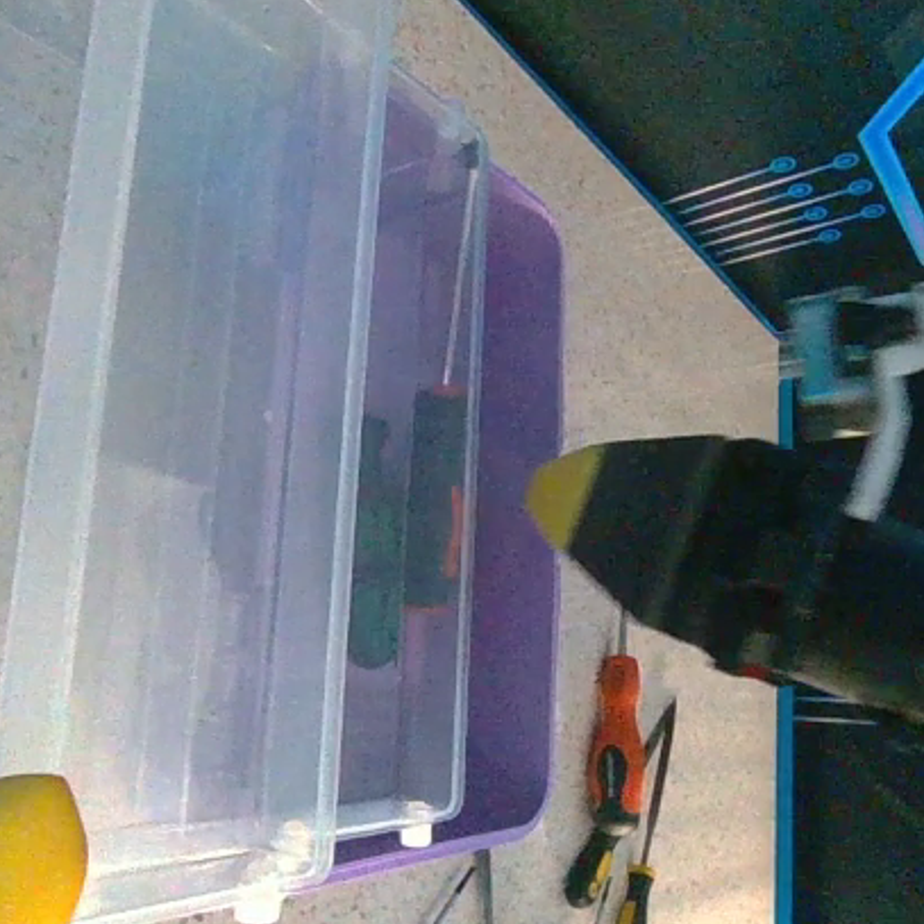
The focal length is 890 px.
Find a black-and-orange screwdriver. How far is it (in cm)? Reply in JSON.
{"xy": [620, 754], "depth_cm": 50.7}
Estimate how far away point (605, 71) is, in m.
0.551
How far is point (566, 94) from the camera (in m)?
0.574
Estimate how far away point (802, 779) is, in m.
0.814
